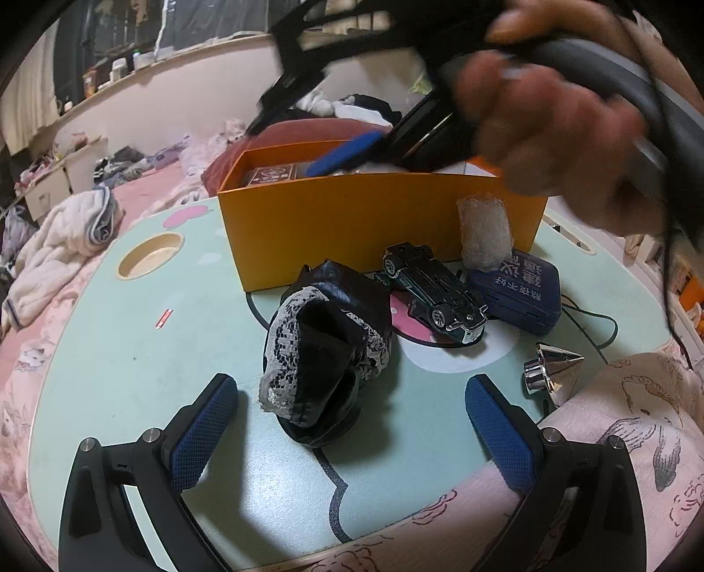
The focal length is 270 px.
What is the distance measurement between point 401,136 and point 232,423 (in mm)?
168

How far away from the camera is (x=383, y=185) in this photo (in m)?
0.136

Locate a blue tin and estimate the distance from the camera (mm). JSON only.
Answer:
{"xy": [519, 290], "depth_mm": 135}

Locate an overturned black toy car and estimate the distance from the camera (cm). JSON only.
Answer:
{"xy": [434, 290], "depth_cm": 12.9}

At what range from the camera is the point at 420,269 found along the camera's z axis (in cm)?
14.0

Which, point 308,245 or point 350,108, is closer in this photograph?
point 308,245

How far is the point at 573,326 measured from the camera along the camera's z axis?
141mm

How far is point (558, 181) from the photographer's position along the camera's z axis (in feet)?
0.216

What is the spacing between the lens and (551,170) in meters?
0.064

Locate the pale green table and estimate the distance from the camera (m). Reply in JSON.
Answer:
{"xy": [132, 352], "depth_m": 0.124}

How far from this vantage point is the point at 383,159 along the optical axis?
144 mm

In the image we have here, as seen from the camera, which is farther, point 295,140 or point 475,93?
point 295,140

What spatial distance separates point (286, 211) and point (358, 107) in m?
1.105

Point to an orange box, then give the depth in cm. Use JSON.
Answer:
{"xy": [374, 219], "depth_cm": 15.0}

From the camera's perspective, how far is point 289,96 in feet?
0.342

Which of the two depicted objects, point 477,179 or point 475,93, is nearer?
point 475,93

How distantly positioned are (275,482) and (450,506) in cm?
6.7

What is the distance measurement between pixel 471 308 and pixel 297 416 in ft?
0.310

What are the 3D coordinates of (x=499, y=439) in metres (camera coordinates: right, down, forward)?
(0.051, 0.049, 0.073)

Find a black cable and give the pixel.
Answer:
(666, 271)

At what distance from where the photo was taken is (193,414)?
7.3 centimetres

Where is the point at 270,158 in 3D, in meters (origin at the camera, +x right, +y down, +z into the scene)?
(-0.074, -0.128, 0.219)

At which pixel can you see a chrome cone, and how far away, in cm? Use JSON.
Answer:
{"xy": [550, 370], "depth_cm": 9.7}
